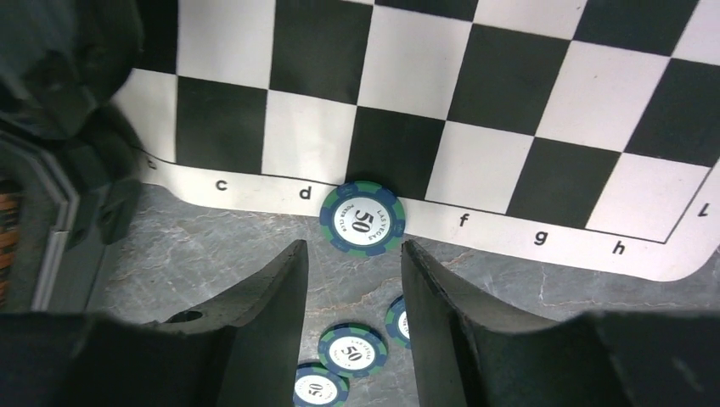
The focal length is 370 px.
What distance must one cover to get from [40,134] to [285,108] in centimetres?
8.0

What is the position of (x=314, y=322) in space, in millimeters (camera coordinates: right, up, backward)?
(-24, -66, -205)

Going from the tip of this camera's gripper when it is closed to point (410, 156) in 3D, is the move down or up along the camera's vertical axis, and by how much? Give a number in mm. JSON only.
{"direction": "up", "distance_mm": 38}

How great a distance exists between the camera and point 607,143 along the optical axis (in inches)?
5.88

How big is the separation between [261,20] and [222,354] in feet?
0.41

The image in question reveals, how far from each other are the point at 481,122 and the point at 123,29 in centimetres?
12.6

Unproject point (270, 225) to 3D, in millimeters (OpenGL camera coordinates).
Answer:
(-43, -10, -180)

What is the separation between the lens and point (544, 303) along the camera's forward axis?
0.19 m

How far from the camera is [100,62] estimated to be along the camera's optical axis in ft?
0.32

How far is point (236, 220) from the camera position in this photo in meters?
0.18

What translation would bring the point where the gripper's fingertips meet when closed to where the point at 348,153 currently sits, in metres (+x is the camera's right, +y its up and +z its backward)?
(-0.003, 0.039, -0.009)

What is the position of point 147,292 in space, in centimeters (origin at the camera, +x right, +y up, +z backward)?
(-11.9, -5.0, -20.6)

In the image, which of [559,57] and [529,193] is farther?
[529,193]

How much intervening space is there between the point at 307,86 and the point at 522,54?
0.08m

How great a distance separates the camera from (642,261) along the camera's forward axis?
171 millimetres

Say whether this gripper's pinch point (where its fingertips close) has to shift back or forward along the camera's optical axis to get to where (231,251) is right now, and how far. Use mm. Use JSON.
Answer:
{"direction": "forward", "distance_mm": 39}

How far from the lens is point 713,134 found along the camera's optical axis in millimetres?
145

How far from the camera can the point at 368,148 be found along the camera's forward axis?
15.7 centimetres

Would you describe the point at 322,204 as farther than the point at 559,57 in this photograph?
Yes

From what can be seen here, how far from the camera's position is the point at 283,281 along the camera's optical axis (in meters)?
0.10

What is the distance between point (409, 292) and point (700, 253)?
0.14m

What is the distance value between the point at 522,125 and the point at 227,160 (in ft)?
0.41

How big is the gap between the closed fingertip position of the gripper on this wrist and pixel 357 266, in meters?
0.04

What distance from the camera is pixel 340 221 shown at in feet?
0.56
